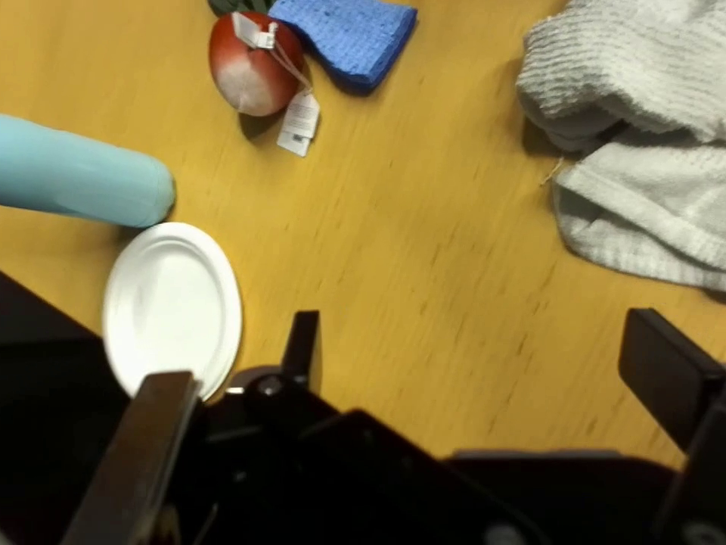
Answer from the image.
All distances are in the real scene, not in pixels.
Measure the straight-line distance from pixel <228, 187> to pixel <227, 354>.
15.3 centimeters

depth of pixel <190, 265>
53.2 centimeters

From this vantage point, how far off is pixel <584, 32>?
30.2 centimeters

